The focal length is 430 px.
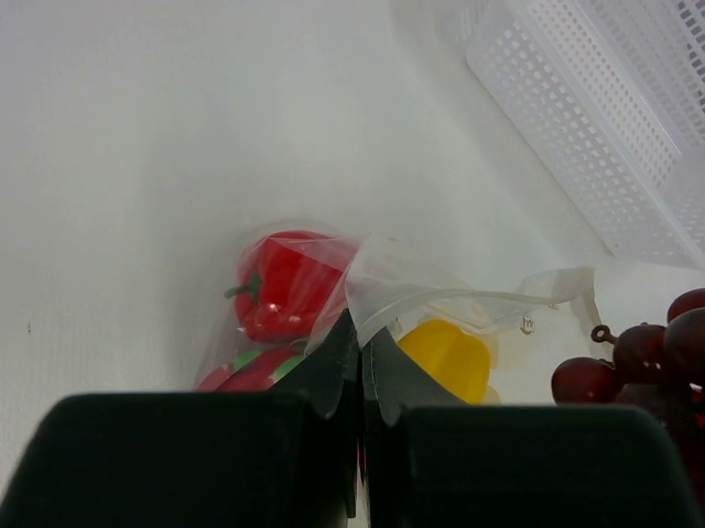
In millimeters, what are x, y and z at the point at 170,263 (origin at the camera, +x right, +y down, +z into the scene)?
(-133, -1, 304)

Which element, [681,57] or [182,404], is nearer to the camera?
[182,404]

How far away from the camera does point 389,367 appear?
0.312 ft

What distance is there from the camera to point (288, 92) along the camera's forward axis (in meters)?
0.356

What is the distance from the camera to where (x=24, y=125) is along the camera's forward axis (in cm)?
28.4

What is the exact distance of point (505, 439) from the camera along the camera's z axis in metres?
0.032

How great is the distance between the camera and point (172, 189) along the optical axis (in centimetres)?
31.2

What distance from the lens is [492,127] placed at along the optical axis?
430mm

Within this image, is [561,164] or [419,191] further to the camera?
[561,164]

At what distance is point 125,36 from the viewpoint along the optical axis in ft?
1.036

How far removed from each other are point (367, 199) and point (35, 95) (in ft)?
0.812

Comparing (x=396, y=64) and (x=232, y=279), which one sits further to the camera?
(x=396, y=64)

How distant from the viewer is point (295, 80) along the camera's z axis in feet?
1.182

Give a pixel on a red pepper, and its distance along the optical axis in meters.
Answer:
[289,282], 0.289 meters

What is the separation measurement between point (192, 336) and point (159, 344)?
22 mm

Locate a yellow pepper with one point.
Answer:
[446,354]

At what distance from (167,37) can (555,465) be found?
1.267 ft

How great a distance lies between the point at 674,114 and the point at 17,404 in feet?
2.263

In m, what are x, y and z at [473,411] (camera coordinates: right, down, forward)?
(0.009, 0.012, 0.034)
